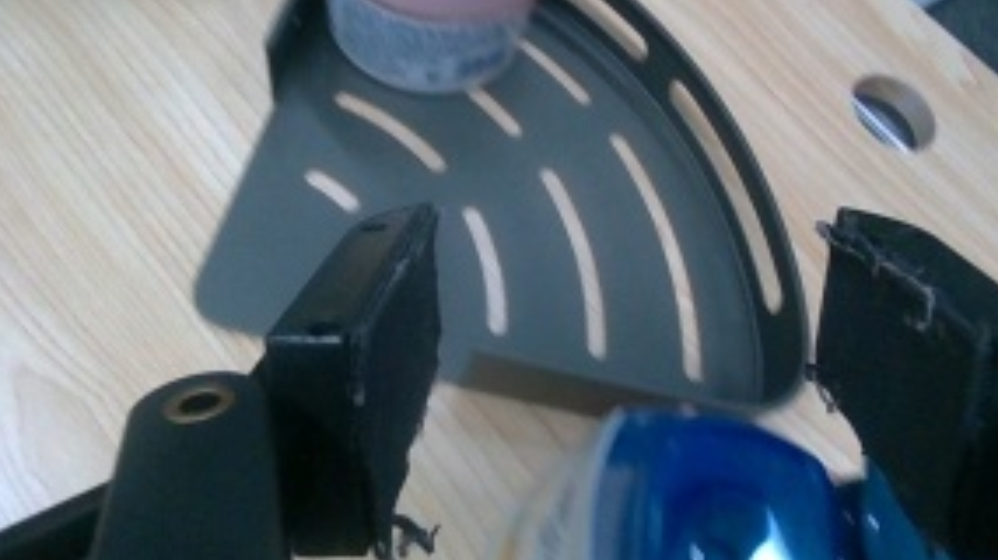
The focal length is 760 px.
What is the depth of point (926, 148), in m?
0.40
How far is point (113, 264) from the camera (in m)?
0.27
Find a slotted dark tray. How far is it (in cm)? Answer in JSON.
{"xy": [579, 166], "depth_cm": 34.3}
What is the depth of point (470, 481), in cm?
26.7
